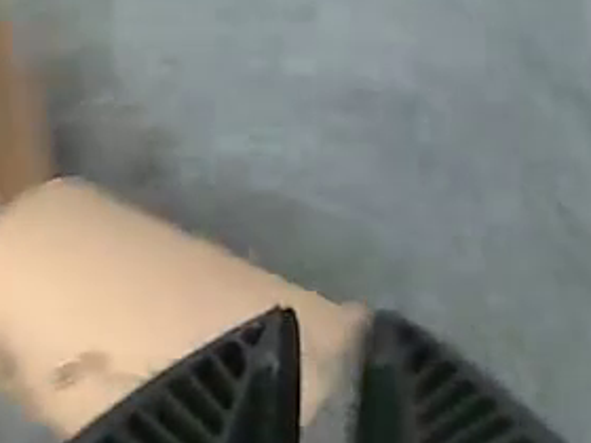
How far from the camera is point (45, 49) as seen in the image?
0.30m

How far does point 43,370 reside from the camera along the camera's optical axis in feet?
0.76

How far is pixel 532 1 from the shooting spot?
1.041 feet

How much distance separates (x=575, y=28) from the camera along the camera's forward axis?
316mm

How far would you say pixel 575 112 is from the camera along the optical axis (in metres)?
0.31

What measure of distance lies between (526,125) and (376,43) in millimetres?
56

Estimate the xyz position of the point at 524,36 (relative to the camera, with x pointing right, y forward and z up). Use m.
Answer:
(0.077, 0.314, 0.062)

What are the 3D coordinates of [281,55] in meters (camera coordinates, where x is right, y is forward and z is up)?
(-0.004, 0.306, 0.053)

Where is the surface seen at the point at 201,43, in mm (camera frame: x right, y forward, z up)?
(-30, 306, 57)

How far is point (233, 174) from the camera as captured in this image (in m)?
0.30

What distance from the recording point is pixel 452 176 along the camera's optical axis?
30.1 cm

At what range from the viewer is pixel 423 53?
0.31 m

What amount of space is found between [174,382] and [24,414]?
176 millimetres

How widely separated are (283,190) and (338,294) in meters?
0.04

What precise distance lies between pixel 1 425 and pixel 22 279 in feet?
0.23

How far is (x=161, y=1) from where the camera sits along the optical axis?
30.9 centimetres

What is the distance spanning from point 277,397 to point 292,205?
0.17 m

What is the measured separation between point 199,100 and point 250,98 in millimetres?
16
